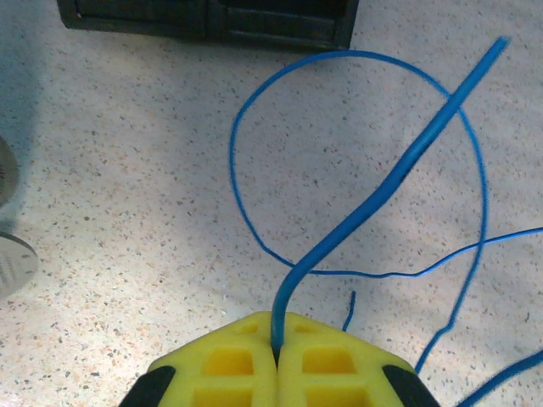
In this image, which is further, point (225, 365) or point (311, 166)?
point (311, 166)

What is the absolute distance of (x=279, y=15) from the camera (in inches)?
10.69

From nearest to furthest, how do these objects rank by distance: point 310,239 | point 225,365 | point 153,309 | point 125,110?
point 225,365
point 153,309
point 310,239
point 125,110

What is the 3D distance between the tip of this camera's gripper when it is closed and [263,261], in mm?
159

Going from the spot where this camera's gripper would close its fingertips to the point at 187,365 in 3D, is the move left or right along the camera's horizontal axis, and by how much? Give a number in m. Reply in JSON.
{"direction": "left", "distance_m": 0.018}

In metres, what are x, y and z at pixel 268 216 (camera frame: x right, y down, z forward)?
(-0.003, 0.008, 0.263)

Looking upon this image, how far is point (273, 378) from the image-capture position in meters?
0.061

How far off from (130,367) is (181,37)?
260mm

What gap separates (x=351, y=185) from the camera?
27.6 centimetres

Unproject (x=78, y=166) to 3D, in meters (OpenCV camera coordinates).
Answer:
(-0.157, -0.033, 0.266)

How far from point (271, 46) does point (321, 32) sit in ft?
0.146

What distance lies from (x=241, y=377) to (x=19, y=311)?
24.5 cm

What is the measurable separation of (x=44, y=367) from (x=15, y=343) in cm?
2.7

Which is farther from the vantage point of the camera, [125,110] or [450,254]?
[125,110]

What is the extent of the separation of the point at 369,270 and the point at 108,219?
0.205 m

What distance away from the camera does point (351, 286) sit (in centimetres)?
25.0

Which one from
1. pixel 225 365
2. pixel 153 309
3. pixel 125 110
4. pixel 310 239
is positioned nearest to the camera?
pixel 225 365

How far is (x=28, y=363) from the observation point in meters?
0.221

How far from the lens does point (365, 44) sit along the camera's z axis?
1.061 ft

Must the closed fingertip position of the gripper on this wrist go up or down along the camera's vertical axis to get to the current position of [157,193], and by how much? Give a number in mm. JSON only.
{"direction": "up", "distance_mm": 45}

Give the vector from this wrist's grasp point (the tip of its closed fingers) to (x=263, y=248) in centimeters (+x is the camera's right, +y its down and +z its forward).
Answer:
(-0.9, -0.3, 16.2)

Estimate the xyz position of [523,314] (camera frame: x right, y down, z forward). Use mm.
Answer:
(192, 82, 252)

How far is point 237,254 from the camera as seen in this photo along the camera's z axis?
0.252 metres

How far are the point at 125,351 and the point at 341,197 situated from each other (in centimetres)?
19.6

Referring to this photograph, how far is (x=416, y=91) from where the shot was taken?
1.015 feet

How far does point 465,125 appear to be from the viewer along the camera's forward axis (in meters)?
0.301
